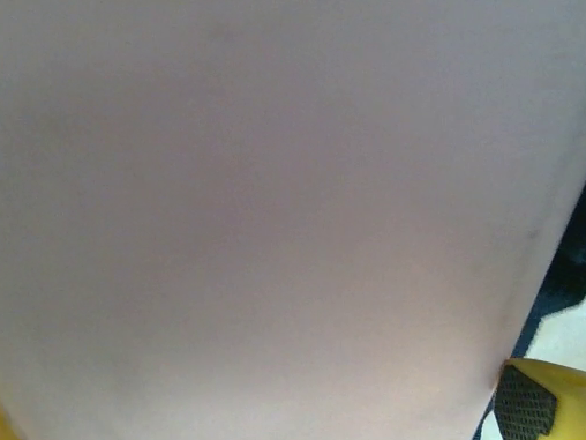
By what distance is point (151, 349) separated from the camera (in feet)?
0.252

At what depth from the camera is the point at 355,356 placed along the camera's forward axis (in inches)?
3.32

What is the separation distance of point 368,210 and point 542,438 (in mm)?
51

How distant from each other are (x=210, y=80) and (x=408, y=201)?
36 millimetres

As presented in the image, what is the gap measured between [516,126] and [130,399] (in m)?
0.080

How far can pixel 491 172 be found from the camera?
0.076 metres

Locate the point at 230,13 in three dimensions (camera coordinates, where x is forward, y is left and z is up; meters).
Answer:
(0.062, 0.009, 0.029)

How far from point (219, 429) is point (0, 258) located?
0.165 feet

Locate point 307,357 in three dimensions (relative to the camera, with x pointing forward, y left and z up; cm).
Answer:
(8.3, -0.3, -2.5)

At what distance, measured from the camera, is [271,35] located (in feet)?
0.208

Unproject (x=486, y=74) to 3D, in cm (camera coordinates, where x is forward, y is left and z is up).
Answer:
(6.9, -2.9, 2.2)

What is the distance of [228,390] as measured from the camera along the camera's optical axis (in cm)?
8.2

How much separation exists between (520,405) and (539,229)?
0.034 meters

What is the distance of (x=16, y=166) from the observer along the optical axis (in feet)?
0.214

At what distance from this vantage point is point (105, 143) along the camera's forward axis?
0.066m

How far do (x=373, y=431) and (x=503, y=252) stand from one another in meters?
0.045

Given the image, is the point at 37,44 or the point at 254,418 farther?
the point at 254,418

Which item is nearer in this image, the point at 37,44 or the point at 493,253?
the point at 37,44

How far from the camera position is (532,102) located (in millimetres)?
72

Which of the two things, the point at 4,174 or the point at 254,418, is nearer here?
the point at 4,174

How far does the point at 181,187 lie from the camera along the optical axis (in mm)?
69
